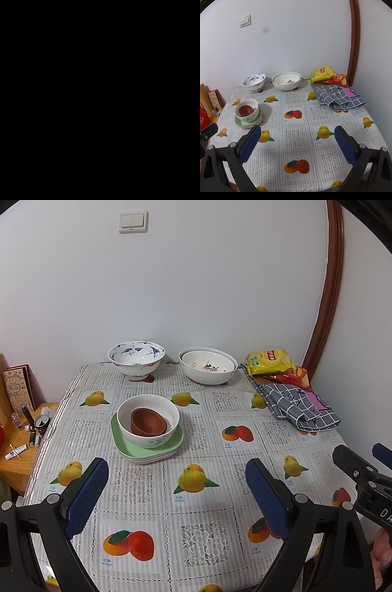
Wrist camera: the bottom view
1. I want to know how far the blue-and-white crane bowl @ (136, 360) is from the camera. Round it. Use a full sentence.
The blue-and-white crane bowl @ (136, 360) has a depth from the camera of 61 centimeters.
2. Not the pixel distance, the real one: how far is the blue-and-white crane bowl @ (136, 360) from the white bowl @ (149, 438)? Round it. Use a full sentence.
The blue-and-white crane bowl @ (136, 360) and the white bowl @ (149, 438) are 38 centimeters apart.
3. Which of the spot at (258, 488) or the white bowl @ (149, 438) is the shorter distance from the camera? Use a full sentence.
In the comparison between the spot at (258, 488) and the white bowl @ (149, 438), the closer to the camera is the spot at (258, 488).
